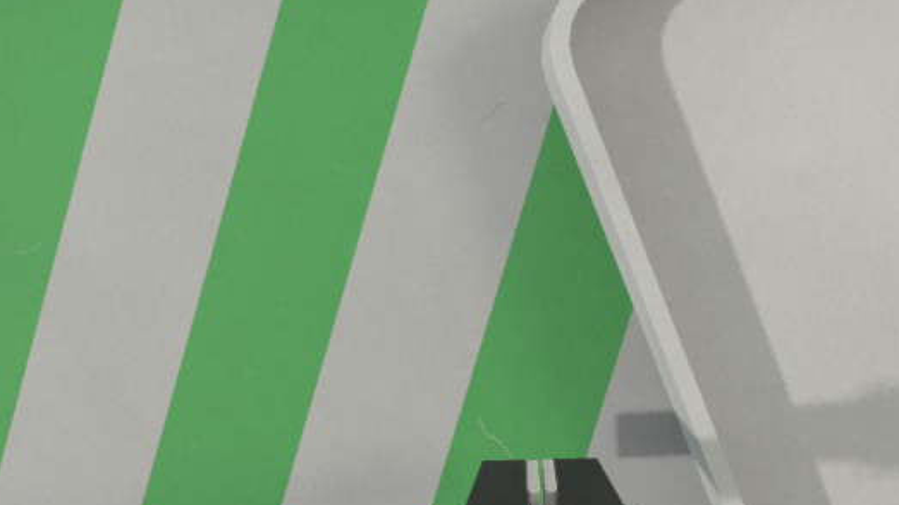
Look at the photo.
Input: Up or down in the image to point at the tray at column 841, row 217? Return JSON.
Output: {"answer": "up"}
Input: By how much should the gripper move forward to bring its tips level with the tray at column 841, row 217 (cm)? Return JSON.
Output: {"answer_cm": 2.4}
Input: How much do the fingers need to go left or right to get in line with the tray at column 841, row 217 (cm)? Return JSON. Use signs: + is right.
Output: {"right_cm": 6.2}
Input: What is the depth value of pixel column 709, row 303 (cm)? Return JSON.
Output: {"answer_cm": 17.0}
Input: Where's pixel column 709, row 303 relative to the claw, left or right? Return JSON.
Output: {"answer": "right"}
